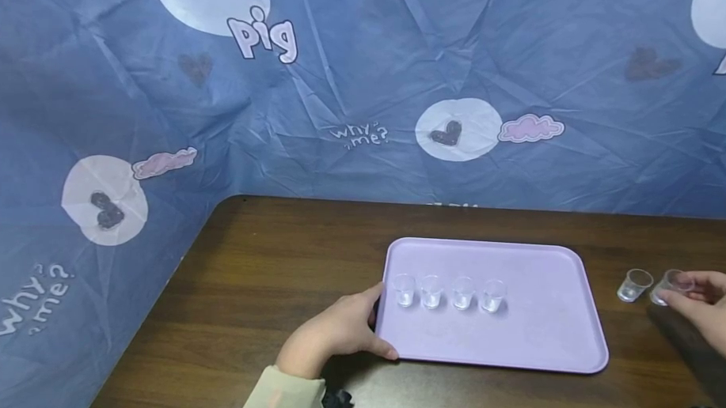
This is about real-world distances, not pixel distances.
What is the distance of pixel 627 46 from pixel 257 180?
0.606 m

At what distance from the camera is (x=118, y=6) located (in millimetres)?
447

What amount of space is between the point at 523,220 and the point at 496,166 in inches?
6.07

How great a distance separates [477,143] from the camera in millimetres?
592

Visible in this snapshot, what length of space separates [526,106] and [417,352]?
0.396m

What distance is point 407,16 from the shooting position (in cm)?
44.0

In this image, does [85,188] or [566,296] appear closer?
[85,188]

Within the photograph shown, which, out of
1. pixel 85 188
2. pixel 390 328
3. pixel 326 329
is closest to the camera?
pixel 326 329

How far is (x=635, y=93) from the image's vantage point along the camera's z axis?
48.3 centimetres

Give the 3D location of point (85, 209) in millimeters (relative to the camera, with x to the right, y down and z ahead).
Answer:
(-314, 7, 484)

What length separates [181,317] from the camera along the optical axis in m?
0.611

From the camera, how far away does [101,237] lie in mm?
506

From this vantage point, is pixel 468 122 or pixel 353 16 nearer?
pixel 353 16

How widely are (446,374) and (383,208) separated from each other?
354 millimetres

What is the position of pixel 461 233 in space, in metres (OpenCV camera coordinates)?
(0.174, 0.058, 0.692)

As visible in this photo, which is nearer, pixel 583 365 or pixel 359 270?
pixel 583 365

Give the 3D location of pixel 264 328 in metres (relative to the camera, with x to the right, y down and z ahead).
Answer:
(-0.139, 0.198, 0.585)

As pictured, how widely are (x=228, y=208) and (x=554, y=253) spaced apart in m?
0.583

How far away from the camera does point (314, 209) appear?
75.8cm

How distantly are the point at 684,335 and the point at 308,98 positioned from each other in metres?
0.637

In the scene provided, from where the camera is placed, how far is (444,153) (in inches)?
24.26

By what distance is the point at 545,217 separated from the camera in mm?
713

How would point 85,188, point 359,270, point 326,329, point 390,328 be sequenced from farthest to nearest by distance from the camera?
point 359,270 → point 390,328 → point 85,188 → point 326,329
